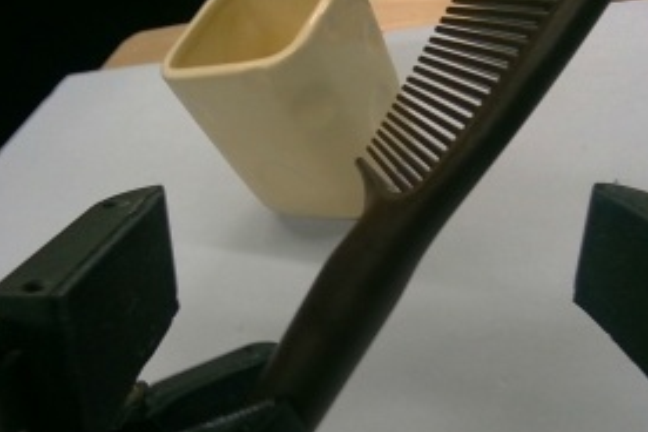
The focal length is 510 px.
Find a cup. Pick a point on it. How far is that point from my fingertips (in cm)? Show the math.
Where the fingertips would meet: pixel (380, 252), depth ~ 11.2 cm
Cup: pixel (275, 69), depth ~ 20.2 cm
Ahead = object depth - fingertip depth = 20.2 - 11.2 = 9.0 cm
Right of the fingertips ~ -3.4 cm
Down from the fingertips ~ -6.7 cm
Straight-line distance = sqrt(ahead**2 + right**2 + down**2) = sqrt(9.0**2 + (-3.4)**2 + (-6.7)**2) = 11.7 cm
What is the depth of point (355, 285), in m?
0.108
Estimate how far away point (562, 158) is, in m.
0.258
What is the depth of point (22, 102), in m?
1.091
